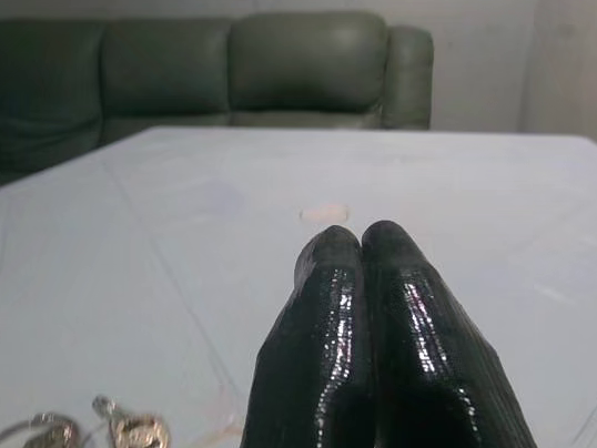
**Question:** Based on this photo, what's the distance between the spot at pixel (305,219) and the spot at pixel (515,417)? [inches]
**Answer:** 14.1 in

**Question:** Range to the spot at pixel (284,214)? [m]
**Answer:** 0.431 m

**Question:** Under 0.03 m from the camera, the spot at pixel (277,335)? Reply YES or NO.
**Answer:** NO

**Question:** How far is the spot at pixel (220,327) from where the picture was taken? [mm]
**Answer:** 264 mm

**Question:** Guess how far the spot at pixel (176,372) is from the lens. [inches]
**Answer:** 9.1 in

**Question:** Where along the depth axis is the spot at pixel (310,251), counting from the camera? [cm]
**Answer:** 9.2 cm

